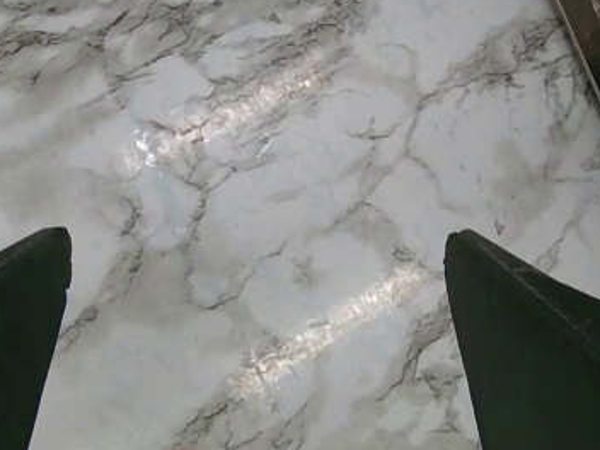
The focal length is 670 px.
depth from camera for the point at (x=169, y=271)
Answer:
About 33.5 cm.
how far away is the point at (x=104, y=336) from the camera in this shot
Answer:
About 32.2 cm.
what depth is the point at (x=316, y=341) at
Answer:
About 36.1 cm.
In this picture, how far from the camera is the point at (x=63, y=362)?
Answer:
About 31.4 cm.
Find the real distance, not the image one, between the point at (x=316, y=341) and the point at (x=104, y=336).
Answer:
About 10.9 cm.
